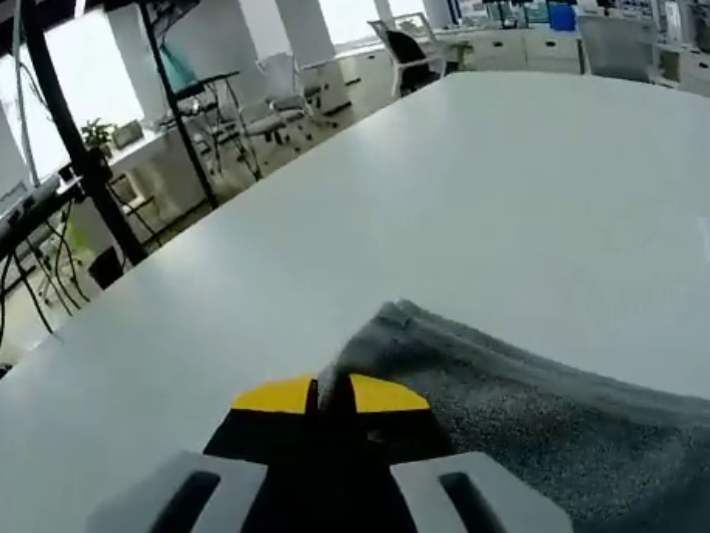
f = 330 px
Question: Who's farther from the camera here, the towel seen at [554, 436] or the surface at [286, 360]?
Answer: The surface at [286, 360].

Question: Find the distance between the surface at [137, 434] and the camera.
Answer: 13.3 centimetres.

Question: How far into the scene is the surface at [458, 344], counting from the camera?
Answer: 13.4 centimetres.

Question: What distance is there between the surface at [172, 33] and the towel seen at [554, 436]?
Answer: 473.0 centimetres.

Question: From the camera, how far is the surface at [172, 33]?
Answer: 288.7 centimetres.

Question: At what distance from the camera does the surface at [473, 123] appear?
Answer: 37.1 centimetres.

